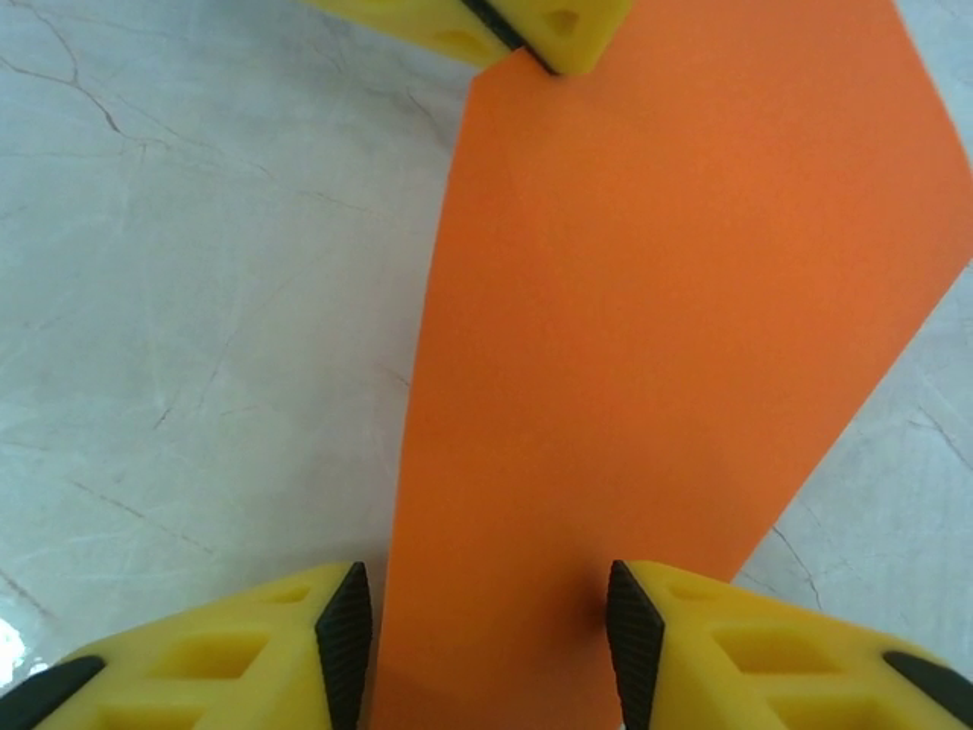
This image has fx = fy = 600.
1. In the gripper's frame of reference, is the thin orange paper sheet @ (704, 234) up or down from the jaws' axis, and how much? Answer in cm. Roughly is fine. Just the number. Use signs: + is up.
5
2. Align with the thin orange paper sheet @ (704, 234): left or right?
right
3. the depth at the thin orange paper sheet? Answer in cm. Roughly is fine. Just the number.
11
